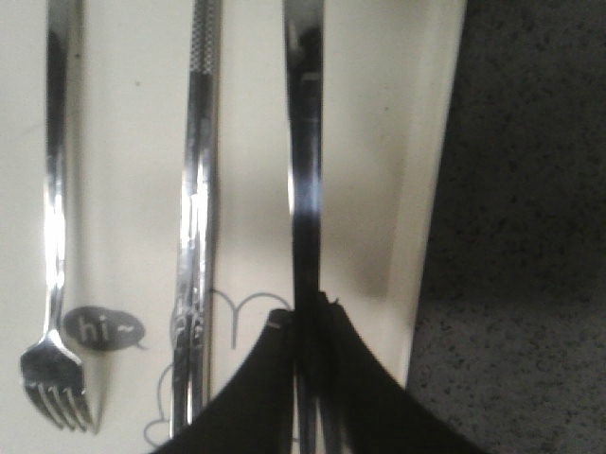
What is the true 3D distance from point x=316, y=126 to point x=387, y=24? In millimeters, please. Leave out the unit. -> 74
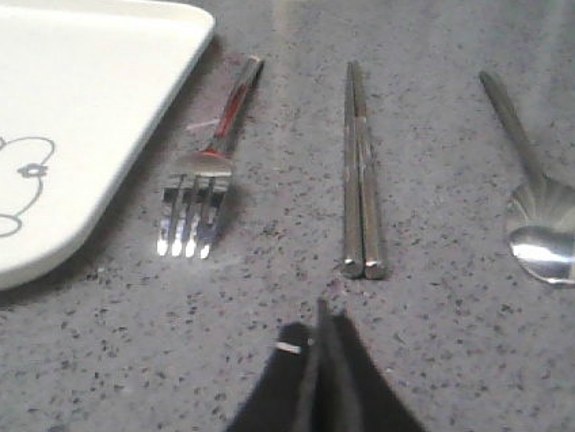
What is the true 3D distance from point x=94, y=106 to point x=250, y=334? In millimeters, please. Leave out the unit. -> 170
